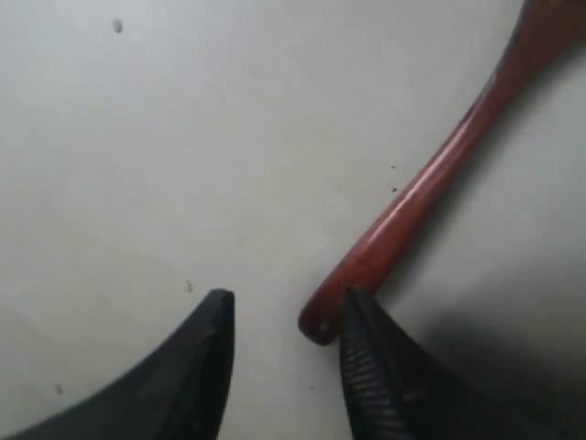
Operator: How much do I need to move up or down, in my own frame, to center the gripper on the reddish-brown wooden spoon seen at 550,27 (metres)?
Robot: 0.073 metres up relative to the gripper axis.
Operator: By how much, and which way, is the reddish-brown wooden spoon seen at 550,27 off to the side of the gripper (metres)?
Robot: About 0.070 metres right.
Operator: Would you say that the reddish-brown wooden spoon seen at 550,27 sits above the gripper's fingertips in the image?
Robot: Yes.
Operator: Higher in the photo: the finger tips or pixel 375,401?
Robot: The finger tips are higher in the photo.
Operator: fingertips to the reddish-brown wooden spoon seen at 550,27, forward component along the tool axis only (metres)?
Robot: 0.028 metres or so.
